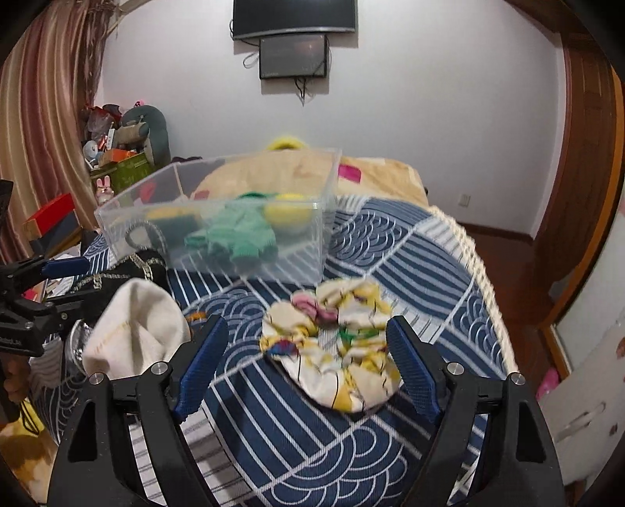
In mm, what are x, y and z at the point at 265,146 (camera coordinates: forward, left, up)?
(1449, 265, 741)

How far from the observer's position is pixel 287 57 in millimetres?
1017

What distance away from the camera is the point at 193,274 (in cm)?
21.3

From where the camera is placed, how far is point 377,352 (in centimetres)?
12.0

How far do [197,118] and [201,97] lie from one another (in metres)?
0.155

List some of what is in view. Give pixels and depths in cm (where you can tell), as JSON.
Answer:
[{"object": "yellow-green sponge", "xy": [171, 218], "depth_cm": 17.6}, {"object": "yellow ball", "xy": [287, 215], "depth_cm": 15.5}, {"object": "floral scrunchie", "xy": [335, 351]}, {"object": "clear plastic bin", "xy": [273, 249]}, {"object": "white sock", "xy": [136, 332], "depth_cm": 11.5}, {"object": "green knit cloth", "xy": [238, 233], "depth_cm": 17.3}]

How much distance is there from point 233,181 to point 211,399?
28.2 centimetres

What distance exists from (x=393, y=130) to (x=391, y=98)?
0.212 metres

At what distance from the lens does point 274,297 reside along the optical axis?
18.5 centimetres

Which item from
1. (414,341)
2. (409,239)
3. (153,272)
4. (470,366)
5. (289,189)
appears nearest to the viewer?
(414,341)

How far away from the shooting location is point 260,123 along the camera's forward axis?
135.8 cm

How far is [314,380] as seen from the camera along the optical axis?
0.379 feet

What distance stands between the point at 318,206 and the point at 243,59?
1590mm

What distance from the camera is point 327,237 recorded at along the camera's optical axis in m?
0.204

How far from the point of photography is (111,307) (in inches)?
4.24

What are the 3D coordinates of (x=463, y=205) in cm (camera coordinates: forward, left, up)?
(148.3, -116.6, 39.8)

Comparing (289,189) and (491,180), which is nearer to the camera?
(289,189)

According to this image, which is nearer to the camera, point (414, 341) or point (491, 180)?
point (414, 341)
